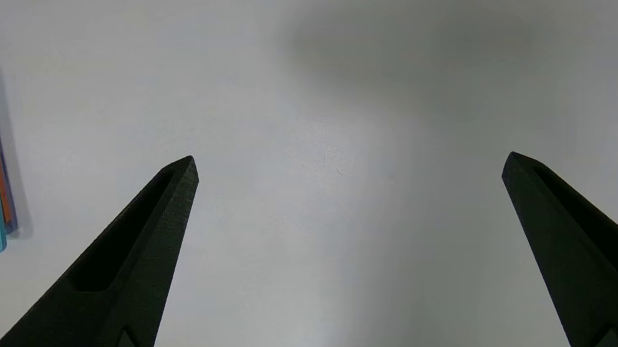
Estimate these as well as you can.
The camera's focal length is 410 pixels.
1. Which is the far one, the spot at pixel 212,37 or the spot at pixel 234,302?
The spot at pixel 234,302
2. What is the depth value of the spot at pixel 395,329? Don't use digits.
Ten inches
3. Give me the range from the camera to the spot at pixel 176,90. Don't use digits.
Nine inches
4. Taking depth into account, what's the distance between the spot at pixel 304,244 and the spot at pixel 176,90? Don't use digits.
Five inches
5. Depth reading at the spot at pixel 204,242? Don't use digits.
Ten inches
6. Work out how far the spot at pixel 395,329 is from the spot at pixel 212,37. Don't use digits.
Eight inches
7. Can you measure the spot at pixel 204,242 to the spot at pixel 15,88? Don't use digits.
Six inches
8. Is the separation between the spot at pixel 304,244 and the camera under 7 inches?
Nope
